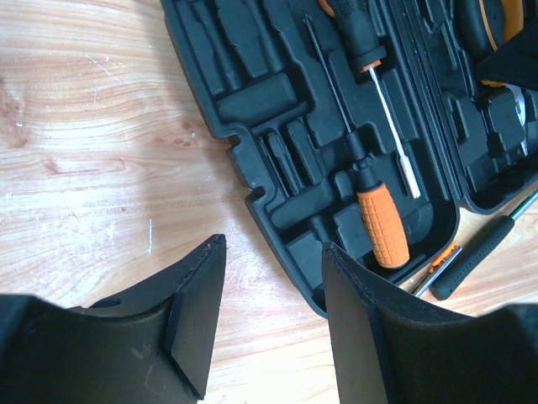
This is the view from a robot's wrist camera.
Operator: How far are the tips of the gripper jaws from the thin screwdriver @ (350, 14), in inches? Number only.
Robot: 6.3
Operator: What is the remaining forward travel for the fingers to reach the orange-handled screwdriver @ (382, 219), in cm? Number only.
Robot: 5.8
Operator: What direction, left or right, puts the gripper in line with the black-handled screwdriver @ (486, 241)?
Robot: right
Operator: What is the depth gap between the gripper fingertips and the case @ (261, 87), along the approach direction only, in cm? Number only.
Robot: 10.0
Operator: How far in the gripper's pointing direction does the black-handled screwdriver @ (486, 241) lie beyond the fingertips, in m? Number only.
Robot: 0.087
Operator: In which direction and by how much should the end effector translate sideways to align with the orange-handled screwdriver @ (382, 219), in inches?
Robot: 2.9 to the right
